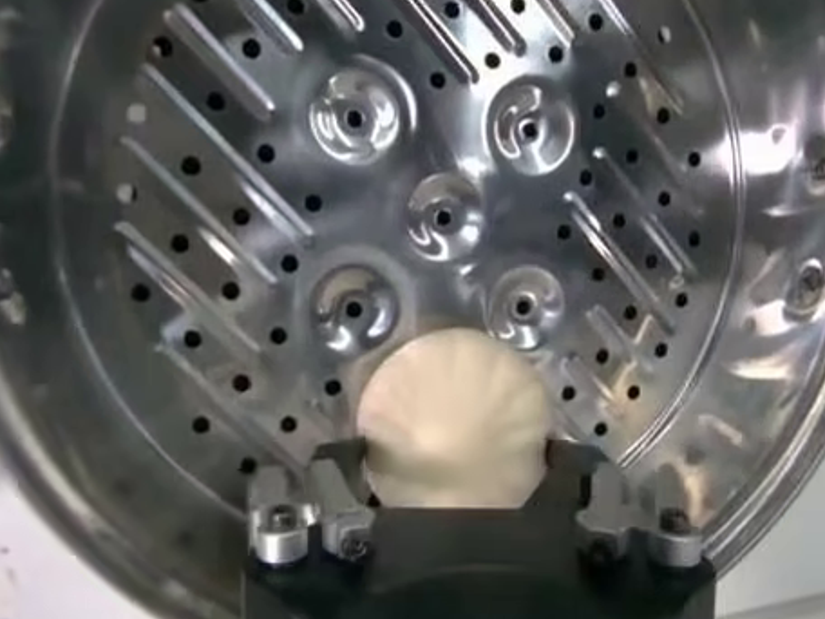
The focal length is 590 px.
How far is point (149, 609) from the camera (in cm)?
15.7
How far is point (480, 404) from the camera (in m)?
0.234
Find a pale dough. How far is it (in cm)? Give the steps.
Pixel: (453, 400)
Opposite edges: (357, 419), (549, 419)
Apparent size = 549 - 357 = 192 px
Real size: about 7.7 cm
Depth = focal length * real size / apparent size = 590 * 7.7 / 192 = 23.7 cm
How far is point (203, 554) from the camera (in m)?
0.192
